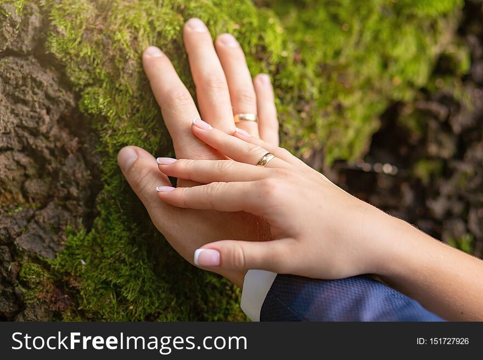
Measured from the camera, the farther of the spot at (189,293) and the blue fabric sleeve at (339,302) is the spot at (189,293).
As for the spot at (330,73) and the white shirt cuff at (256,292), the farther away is the spot at (330,73).
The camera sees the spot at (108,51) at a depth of 47 cm.
